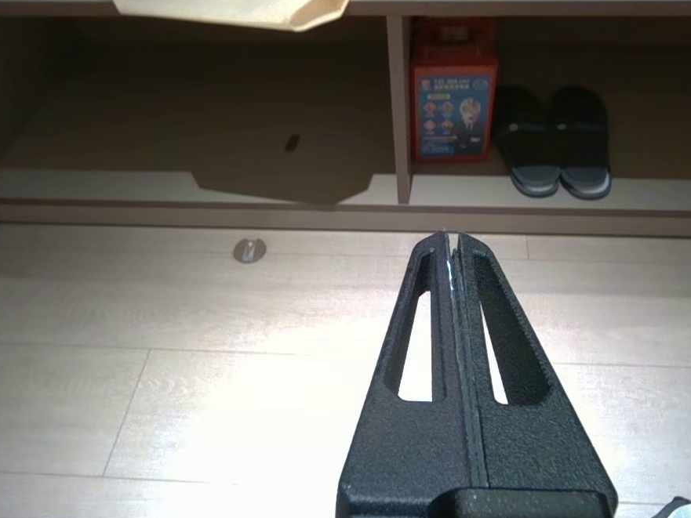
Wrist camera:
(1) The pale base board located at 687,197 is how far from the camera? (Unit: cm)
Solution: 80.7 centimetres
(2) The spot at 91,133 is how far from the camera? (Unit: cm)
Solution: 108.4 centimetres
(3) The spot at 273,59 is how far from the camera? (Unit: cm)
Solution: 116.3 centimetres
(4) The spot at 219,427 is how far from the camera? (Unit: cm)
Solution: 76.0 centimetres
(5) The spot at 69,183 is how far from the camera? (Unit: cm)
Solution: 100.7 centimetres
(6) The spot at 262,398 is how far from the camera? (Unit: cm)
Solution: 77.7 centimetres
